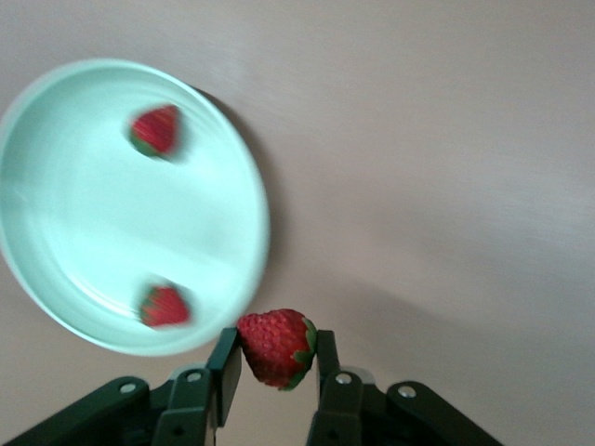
Gust hitting the plate at column 65, row 203 on its outward-facing side: would it move right or left in the photo?
a) right
b) left

a)

To make the centring error on the plate at column 65, row 203 worse, should the camera be rotated right or left?
a) right
b) left

a)

